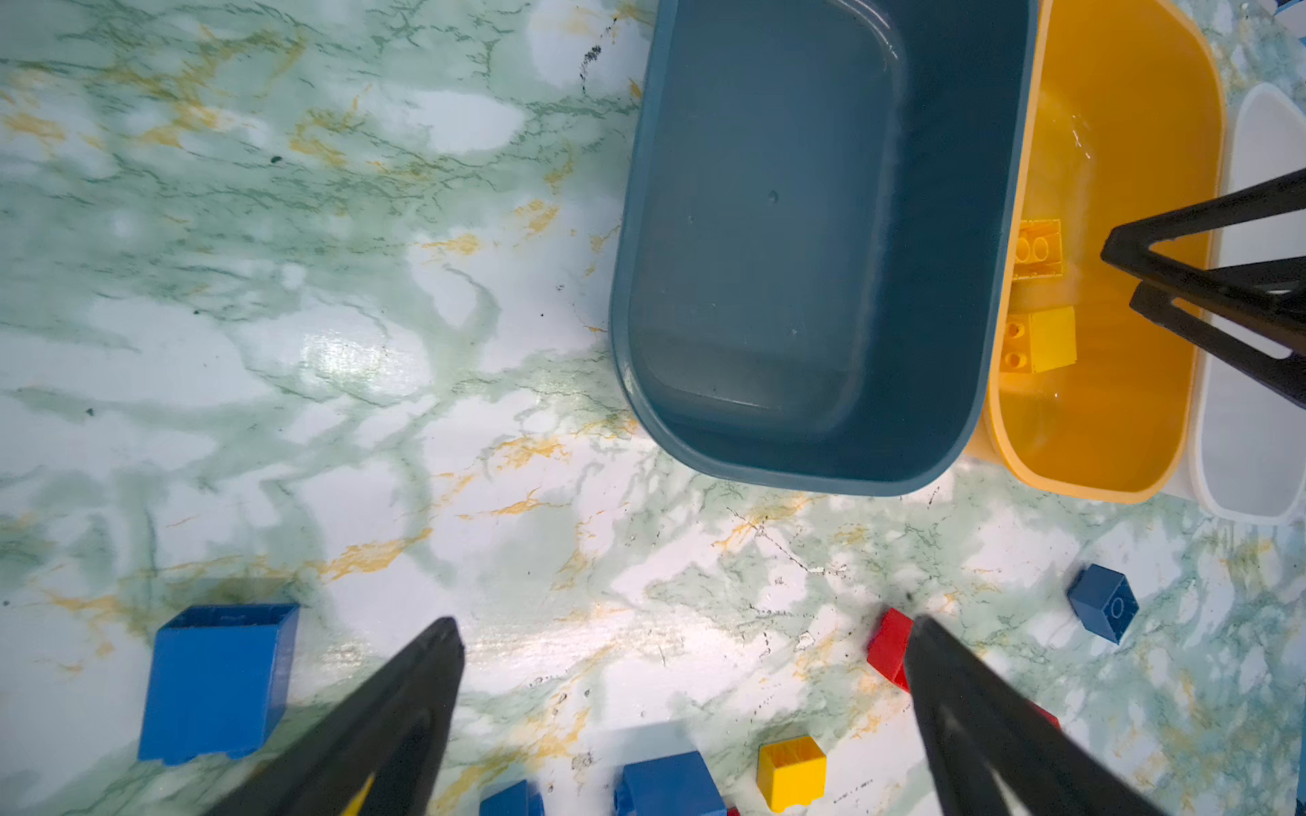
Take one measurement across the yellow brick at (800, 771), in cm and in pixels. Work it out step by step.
Real span ≈ 3.6 cm
Endpoints: (757, 782), (825, 765)
Span in pixels = √((825 − 757)² + (782 − 765)²) = 70 px
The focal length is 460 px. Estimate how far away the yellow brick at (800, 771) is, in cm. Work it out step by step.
Distance from the camera = focal length × real span / span in pixels = 460 × 3.6 / 70 = 23.7 cm
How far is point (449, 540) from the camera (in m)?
0.185
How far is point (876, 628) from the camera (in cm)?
26.5
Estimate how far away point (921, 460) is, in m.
0.191
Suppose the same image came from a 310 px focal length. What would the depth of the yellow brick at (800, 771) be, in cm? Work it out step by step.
Distance from the camera = focal length × real span / span in pixels = 310 × 3.6 / 70 = 15.9 cm
